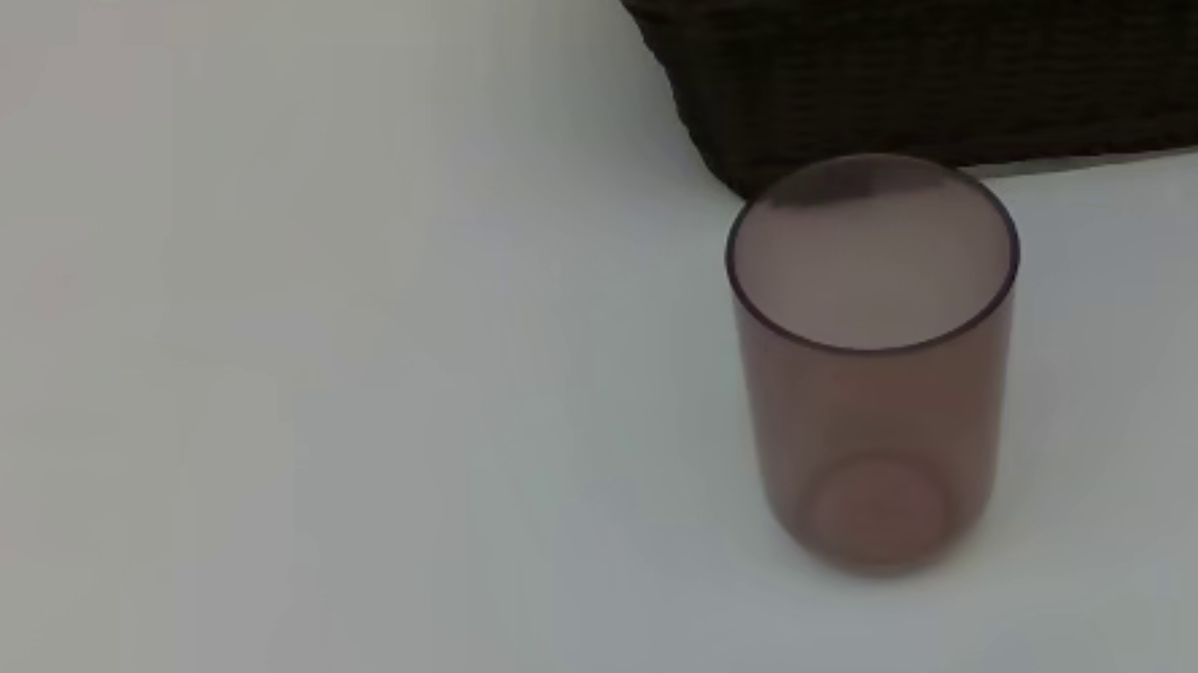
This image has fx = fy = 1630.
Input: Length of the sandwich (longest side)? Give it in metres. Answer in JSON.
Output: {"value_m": null}
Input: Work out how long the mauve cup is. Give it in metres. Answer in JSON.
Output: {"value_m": 0.107}
